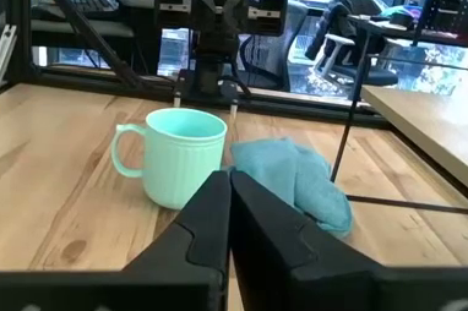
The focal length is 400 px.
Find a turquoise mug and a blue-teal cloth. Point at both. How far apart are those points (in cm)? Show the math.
Turquoise mug: at (189, 125), depth ≈ 45.5 cm
Blue-teal cloth: at (287, 167), depth ≈ 45.1 cm
Difference across the image ≈ 12.0 cm
Depth difference = 45.5 - 45.1 = 0.4 cm
Total distance = √(difference across the image² + depth difference²) = √(12.0² + 0.4²) = 12.0 cm
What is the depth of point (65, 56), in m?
0.829
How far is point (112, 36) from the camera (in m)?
1.087
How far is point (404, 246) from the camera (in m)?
0.423
